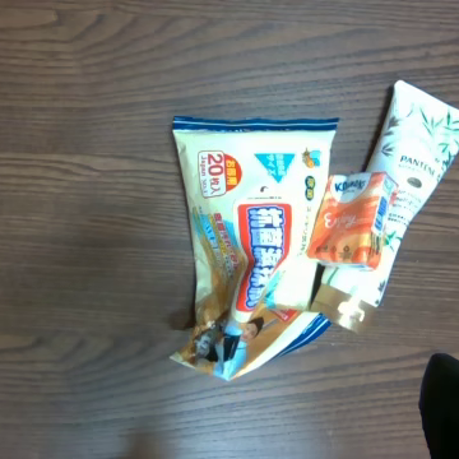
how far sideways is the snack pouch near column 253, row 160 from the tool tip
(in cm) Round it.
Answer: Right: 5 cm.
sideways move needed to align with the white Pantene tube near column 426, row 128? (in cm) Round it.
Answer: Right: 19 cm.
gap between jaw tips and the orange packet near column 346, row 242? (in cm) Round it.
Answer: 26 cm.
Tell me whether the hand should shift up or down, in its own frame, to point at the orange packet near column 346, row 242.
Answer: Down.
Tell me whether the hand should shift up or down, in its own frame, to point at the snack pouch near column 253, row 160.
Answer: Down.
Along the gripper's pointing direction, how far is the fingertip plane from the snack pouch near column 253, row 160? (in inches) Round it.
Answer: 10 in.
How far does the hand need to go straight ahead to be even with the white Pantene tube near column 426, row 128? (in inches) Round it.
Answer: 11 in.
